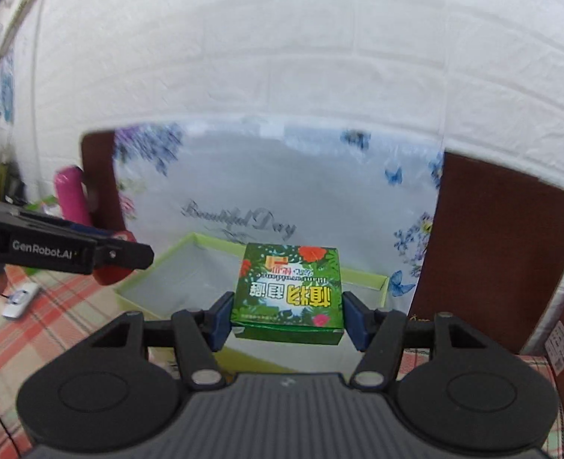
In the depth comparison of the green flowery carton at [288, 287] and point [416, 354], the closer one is the green flowery carton at [288, 287].
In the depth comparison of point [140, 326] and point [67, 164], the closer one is point [140, 326].
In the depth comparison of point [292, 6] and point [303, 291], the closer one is point [303, 291].
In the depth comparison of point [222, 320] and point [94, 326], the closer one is point [222, 320].
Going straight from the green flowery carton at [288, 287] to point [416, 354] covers 26 centimetres.
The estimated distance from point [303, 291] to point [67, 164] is 71 centimetres.
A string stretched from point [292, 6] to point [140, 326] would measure 33 centimetres.
